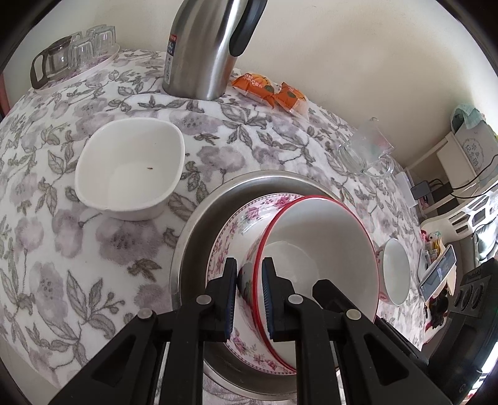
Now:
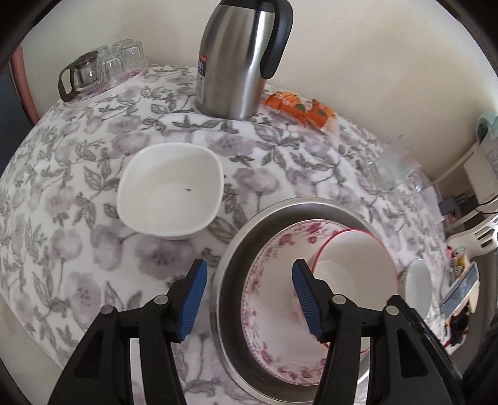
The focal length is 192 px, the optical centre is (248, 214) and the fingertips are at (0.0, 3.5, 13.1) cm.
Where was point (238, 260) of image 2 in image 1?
[199, 236]
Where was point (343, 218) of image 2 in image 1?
[312, 193]
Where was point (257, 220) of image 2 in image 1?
[218, 194]
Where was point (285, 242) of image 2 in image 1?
[252, 217]
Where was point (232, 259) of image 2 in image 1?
[192, 234]
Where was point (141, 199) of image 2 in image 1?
[102, 179]
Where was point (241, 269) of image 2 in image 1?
[204, 245]
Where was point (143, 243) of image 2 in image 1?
[103, 226]
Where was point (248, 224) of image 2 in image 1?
[209, 198]
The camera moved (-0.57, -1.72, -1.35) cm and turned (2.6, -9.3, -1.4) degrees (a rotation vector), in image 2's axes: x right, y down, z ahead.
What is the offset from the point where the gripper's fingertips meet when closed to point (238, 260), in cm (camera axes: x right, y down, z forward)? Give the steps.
In image 1: (199, 236)
Lens distortion: small
Without the rotation = (199, 236) rotated by (-2.6, 9.3, 1.4) degrees = (230, 243)
Shift in y = 243 - 260 = -17 px
Pixels from centre = 243 - 214 = 29 px
Depth = (focal length · move down - pixels from centre · move ahead) / shift = (192 · (-1.72) - 29 · (-1.35)) / (-17) = (-330.24 - (-39.15)) / (-17) = -291.09 / (-17) = 17.1 cm
Right of the camera = (x - centre x) · depth / focal length = (238 - 248) · 17.1 / 192 = -0.9 cm
Down from the camera = (y - centre y) · depth / focal length = (260 - 214) · 17.1 / 192 = 4.1 cm
Offset = (right, down, depth) - fingertips = (-0.9, 4.1, 17.1) - (0.0, 3.5, 13.1) = (-0.9, 0.6, 4.0) cm
Would closing now pinch that exact spot? no
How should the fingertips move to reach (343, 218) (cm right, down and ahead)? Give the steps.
In image 1: (312, 193)
Lens distortion: too large to triangulate
Estimated depth ≈ 21.0 cm
Right of the camera ≈ 11.4 cm
Down from the camera ≈ 0.5 cm
Offset = (right, down, depth) - fingertips = (11.4, 0.5, 21.0) - (0.0, 3.5, 13.1) = (11.4, -3.0, 7.9) cm
Would closing now pinch that exact spot? no
